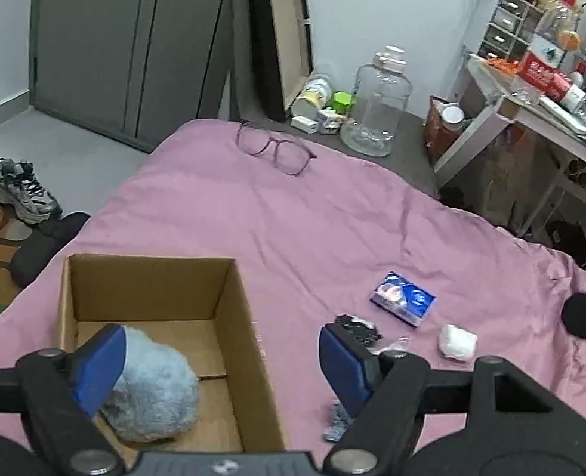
Of the pair pixel (426, 88) and pixel (501, 64), the one farther out is pixel (426, 88).
Of the pair pixel (1, 38) and pixel (371, 415), the one farther out is pixel (1, 38).
Of the pair pixel (73, 368) and pixel (510, 312), the one farther out is pixel (510, 312).
The real-world distance between pixel (360, 5) and pixel (426, 88) is approximately 11.5 in.
Pixel (360, 5) appears at a camera distance of 42.2 in.
